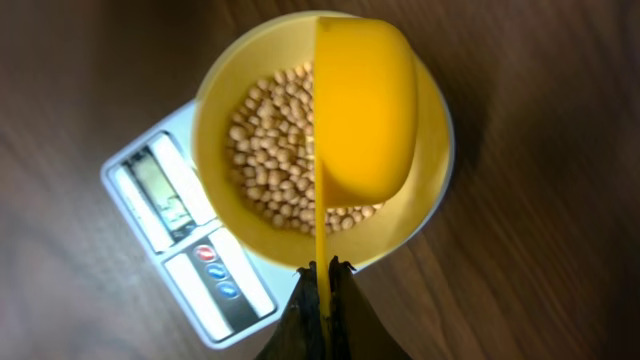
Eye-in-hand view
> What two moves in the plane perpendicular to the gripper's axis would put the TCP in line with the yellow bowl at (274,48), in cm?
2 cm to the left, then 6 cm up.
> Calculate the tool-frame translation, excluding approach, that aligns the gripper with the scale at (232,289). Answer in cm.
6 cm to the left, then 9 cm down.
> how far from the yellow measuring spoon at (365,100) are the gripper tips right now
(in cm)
Around 6 cm.
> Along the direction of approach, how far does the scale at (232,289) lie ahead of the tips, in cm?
Around 9 cm.
